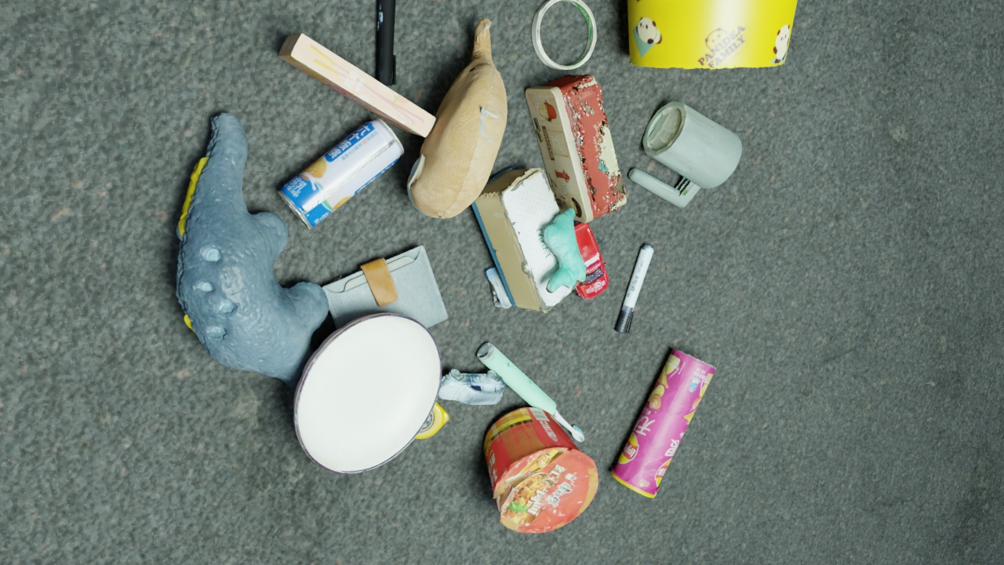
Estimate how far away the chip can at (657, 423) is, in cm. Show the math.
Opposite edges: (694, 356), (629, 488)
True span across the view ≈ 21.6 cm
Span in the image = √((694 - 629)² + (488 - 356)²) = 147 px
Focal length ≈ 720 px
Depth = focal length · true span / span in the image = 720 · 21.6 / 147 = 105.8 cm
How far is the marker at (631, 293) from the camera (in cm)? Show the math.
Opposite edges: (649, 244), (620, 332)
True span across the view ≈ 13.0 cm
Span in the image = √((649 - 620)² + (332 - 244)²) = 93 px
Depth = focal length · true span / span in the image = 720 · 13.0 / 93 = 100.6 cm
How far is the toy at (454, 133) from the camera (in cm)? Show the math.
Opposite edges: (490, 21), (413, 202)
True span across the view ≈ 21.4 cm
Span in the image = √((490 - 413)² + (202 - 21)²) = 197 px
Depth = focal length · true span / span in the image = 720 · 21.4 / 197 = 78.2 cm
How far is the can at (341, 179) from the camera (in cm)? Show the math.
Opposite edges: (291, 209), (393, 131)
True span across the view ≈ 13.9 cm
Span in the image = √((393 - 291)² + (209 - 131)²) = 128 px
Depth = focal length · true span / span in the image = 720 · 13.9 / 128 = 78.2 cm
